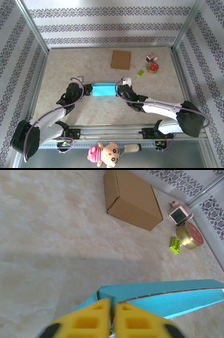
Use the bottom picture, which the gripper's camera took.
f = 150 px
Depth estimate for pixel column 40, row 206, please. About 26.6cm.
What distance is the paper box @ column 163, row 294 from the camera at? About 12.1cm.
What's the distance from my viewpoint to pixel column 54, row 280? About 21.9cm.
Tell me the distance from the camera to pixel column 169, row 209. About 61.2cm.
Quick sanity check: pixel column 33, row 282 more than 40cm out from the camera? No.
